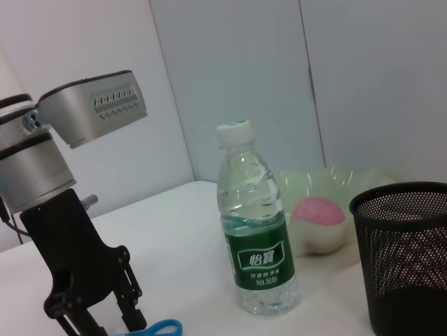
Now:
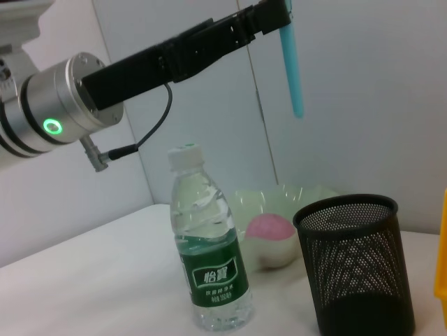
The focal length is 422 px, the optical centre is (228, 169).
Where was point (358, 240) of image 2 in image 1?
[422, 234]
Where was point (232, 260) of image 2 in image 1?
[279, 244]
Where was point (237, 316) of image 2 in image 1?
[281, 301]
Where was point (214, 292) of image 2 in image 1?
[259, 275]
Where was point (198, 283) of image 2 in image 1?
[242, 265]
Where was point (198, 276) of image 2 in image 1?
[243, 258]
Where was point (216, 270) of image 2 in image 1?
[262, 253]
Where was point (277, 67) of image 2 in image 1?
[334, 42]
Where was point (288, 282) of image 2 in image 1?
[335, 269]
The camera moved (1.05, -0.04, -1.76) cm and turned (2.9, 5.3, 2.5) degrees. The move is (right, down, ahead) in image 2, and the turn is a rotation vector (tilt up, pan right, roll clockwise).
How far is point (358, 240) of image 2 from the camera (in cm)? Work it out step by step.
Same point in image 1: (422, 234)
Lens distortion: small
With the camera's turn undone = (422, 234) rotated by (-2.9, -5.3, -2.5) degrees = (381, 246)
Disparity in x = 381 - 358 = 23 px
Pixels from centre = 381 - 228 = 153 px
Depth = (focal length * move right - pixels from centre * move ahead) / disparity = (422 * 1.05 - 153 * (-1.76)) / 23 = (443.1 - (-269.28)) / 23 = 712.38 / 23 = 31.0 cm
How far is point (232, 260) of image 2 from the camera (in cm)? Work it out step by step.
Same point in image 1: (279, 244)
Lens distortion: small
With the camera's turn undone = (279, 244) rotated by (-2.9, -5.3, -2.5) degrees = (244, 264)
Disparity in x = 244 - 232 = 12 px
Pixels from centre = 244 - 228 = 16 px
Depth = (focal length * move right - pixels from centre * move ahead) / disparity = (422 * 1.05 - 16 * (-1.76)) / 12 = (443.1 - (-28.16)) / 12 = 471.26 / 12 = 39.3 cm
